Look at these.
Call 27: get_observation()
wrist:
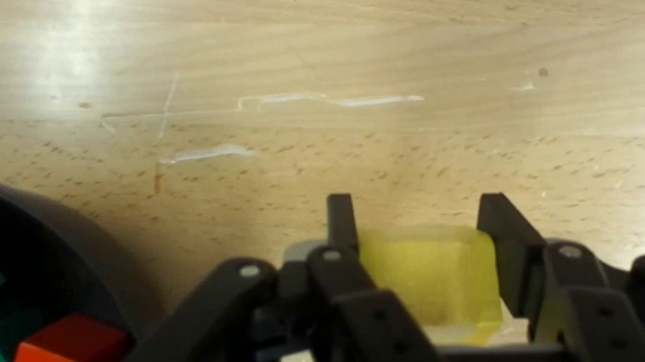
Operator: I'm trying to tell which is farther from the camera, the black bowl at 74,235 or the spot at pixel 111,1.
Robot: The spot at pixel 111,1
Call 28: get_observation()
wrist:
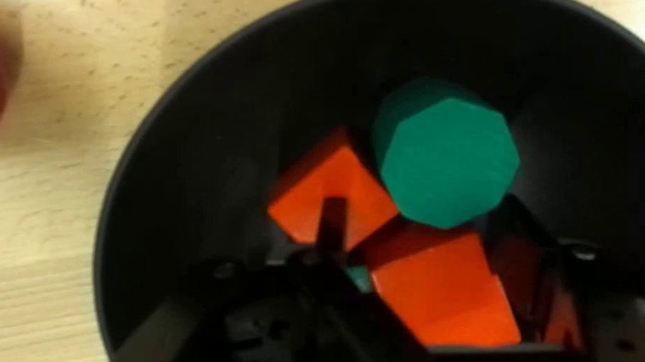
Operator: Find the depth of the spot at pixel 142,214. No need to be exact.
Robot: Approximately 0.14 m
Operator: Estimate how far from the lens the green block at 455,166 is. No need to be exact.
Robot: Approximately 0.14 m
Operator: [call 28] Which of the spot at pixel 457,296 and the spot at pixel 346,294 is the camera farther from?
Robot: The spot at pixel 457,296
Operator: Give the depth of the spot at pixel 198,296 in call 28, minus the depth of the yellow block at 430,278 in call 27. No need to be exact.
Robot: -0.04 m
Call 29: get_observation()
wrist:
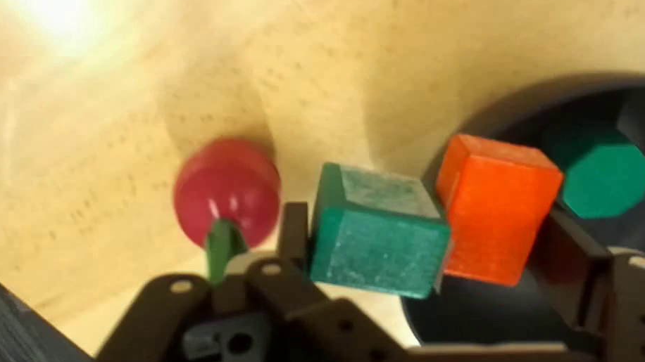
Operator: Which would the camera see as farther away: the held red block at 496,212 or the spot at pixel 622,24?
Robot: The spot at pixel 622,24
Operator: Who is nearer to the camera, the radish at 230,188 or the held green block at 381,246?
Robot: The held green block
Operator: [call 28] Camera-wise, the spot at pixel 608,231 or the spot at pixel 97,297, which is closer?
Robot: The spot at pixel 97,297
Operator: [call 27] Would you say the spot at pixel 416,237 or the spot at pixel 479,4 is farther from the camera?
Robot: The spot at pixel 479,4
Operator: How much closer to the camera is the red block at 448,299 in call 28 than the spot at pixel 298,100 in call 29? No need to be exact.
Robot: 0.10 m
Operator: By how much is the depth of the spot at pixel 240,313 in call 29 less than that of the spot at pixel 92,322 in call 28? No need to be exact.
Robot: 0.10 m
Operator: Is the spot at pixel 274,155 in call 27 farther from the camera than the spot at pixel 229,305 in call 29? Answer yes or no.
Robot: Yes
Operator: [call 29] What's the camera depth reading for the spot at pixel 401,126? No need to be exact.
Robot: Approximately 0.26 m
